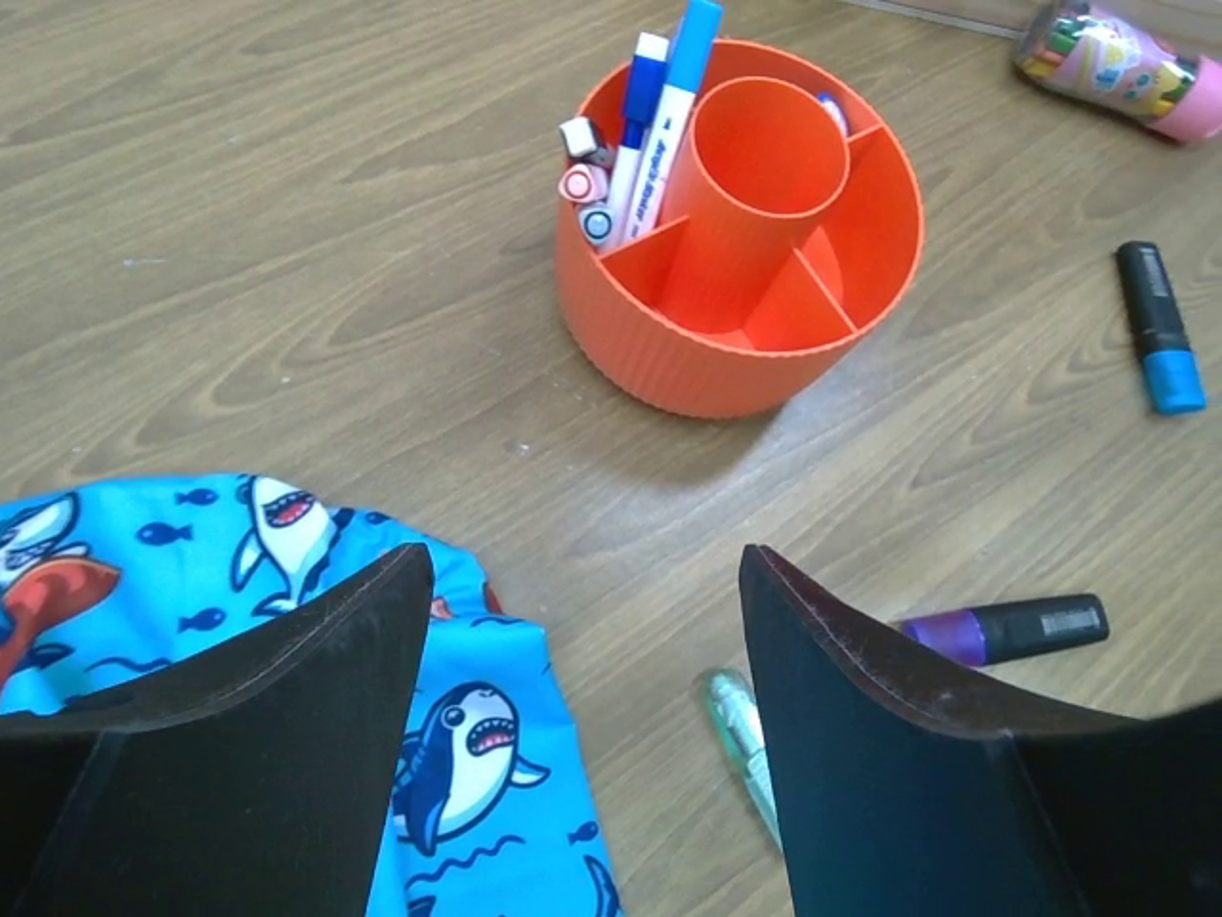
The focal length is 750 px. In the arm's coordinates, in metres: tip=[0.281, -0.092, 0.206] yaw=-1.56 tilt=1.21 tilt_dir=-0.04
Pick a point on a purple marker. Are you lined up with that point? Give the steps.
Purple marker: pixel (1003, 631)
Where the gripper would land if lowered straight down: (541, 641)
Offset right in the picture ≈ 0.215 m
Offset up in the picture ≈ 0.011 m
Picture right, in the arm's axes = (cos(yaw), sin(yaw)) = (cos(-1.56), sin(-1.56)) = (0.011, -1.000)
Picture up, in the arm's axes = (-sin(yaw), cos(yaw)) = (1.000, 0.011)
Move = offset right * picture right + offset up * picture up = 0.215 * (0.011, -1.000) + 0.011 * (1.000, 0.011) = (0.013, -0.215) m
New position = tip + move = (0.281, -0.092) + (0.013, -0.215) = (0.294, -0.307) m
Length of the move = sqrt(0.013^2 + (-0.215)^2) = 0.215 m
Lined up (within 0.02 m)? 0.215 >= 0.02, so no
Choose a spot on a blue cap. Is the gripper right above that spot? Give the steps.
Blue cap: pixel (1173, 377)
Where the gripper would land if lowered straight down: (541, 641)
Offset right in the picture ≈ 0.341 m
Offset up in the picture ≈ 0.149 m
Picture right, in the arm's axes = (cos(yaw), sin(yaw)) = (cos(-1.56), sin(-1.56)) = (0.011, -1.000)
Picture up, in the arm's axes = (-sin(yaw), cos(yaw)) = (1.000, 0.011)
Move = offset right * picture right + offset up * picture up = 0.341 * (0.011, -1.000) + 0.149 * (1.000, 0.011) = (0.153, -0.339) m
New position = tip + move = (0.281, -0.092) + (0.153, -0.339) = (0.434, -0.431) m
Length of the move = sqrt(0.153^2 + (-0.339)^2) = 0.372 m
Lined up (within 0.02 m)? 0.372 >= 0.02, so no
